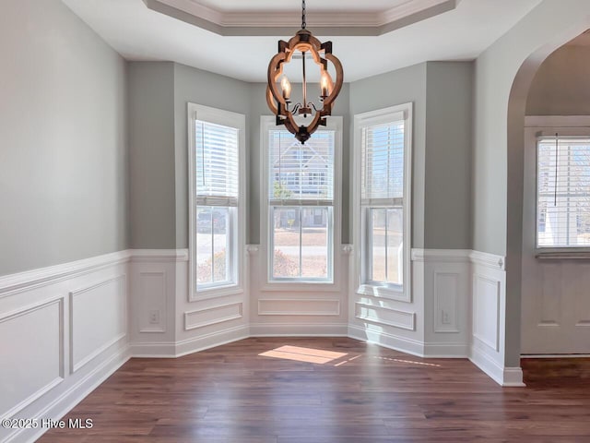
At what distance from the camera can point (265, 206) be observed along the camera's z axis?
4.31 m

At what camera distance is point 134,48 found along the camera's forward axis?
3.41m

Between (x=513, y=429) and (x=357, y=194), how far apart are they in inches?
98.3

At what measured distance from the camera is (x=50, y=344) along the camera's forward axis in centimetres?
253

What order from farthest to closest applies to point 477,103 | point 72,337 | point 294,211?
1. point 294,211
2. point 477,103
3. point 72,337

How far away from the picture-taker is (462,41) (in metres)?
3.27

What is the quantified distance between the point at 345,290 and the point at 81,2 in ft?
11.5

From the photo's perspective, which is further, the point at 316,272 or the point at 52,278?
the point at 316,272

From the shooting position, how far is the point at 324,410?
2723 mm

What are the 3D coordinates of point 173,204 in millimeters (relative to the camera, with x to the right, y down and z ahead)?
(-1169, -164, 3711)

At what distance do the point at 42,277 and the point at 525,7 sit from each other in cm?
376

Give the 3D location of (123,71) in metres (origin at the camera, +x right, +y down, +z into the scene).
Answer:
(-1.60, -1.40, 3.60)

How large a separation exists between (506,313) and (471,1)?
7.80ft

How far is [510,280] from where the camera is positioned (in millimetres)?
3121

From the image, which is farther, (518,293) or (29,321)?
(518,293)

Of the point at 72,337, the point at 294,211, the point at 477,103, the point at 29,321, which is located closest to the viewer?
the point at 29,321

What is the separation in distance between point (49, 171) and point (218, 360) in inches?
85.9

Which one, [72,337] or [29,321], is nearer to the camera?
[29,321]

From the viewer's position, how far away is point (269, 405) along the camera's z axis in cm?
279

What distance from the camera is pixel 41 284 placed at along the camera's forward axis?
2.41 metres

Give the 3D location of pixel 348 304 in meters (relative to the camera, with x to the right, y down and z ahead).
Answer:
(0.60, 0.94, 4.38)

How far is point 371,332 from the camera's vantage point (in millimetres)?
4156

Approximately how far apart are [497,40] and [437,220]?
1.62 m
